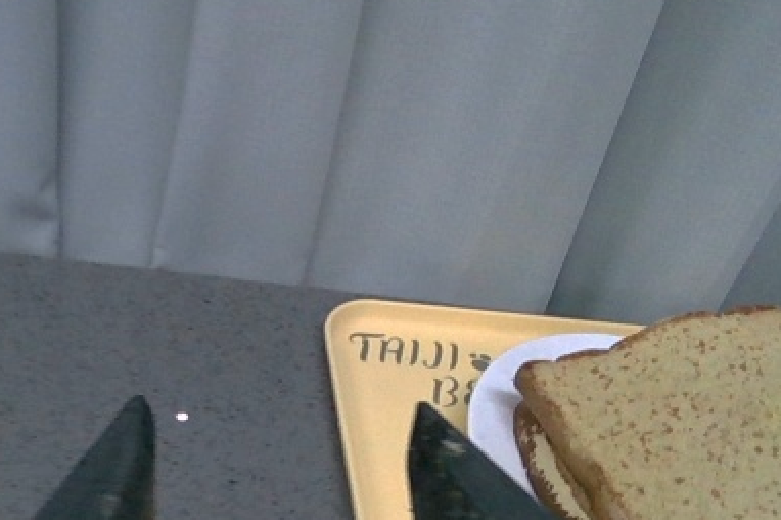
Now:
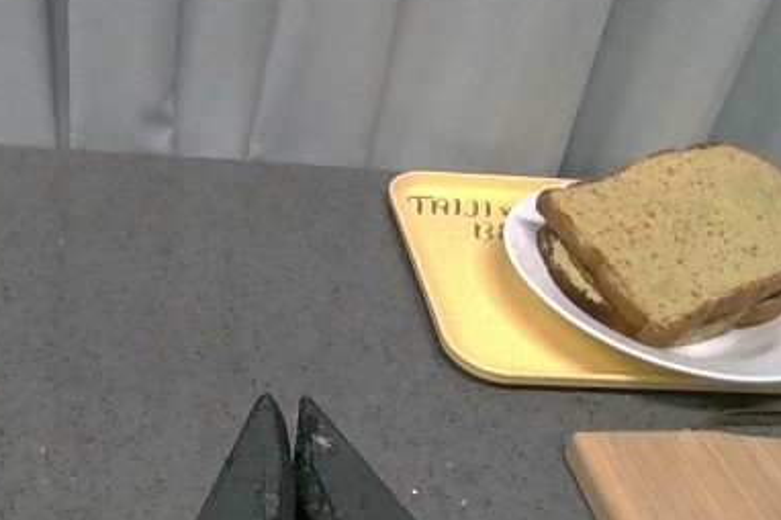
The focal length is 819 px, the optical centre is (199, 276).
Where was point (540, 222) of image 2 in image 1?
[519, 399]
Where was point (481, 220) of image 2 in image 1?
[444, 373]
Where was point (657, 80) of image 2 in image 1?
[679, 199]
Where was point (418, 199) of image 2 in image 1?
[363, 338]
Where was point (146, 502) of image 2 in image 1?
out of view
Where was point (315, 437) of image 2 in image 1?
on the gripper
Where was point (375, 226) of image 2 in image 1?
[302, 375]
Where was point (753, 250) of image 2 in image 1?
out of view
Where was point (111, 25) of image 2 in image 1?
out of view
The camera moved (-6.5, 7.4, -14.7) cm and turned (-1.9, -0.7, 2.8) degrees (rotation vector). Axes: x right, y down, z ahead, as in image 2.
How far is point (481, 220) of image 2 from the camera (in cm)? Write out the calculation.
Same point in image 1: (444, 373)
Lens distortion: small
With the camera's turn undone = (444, 373) rotated by (1.9, 0.7, -2.8) degrees = (458, 334)
Shift in y = 334 - 220 = 114 px
Pixels from centre = 334 - 276 = 58 px
Depth = (focal length · move down - pixels from centre · move ahead) / shift = (819 · 7.4 - 58 · (-14.7)) / 114 = (6060.6 - (-852.6)) / 114 = 6913.2 / 114 = 60.6 cm
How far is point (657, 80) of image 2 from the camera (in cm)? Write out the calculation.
Same point in image 1: (679, 199)
Lens distortion: small
With the camera's turn undone = (679, 199) rotated by (1.9, 0.7, -2.8) degrees = (690, 147)
Shift in y = 147 - 80 = 67 px
Pixels from centre = 147 - 276 = -129 px
Depth = (focal length · move down - pixels from centre · move ahead) / shift = (819 · 7.4 - (-129) · (-14.7)) / 67 = (6060.6 - 1896.3) / 67 = 4164.3 / 67 = 62.2 cm
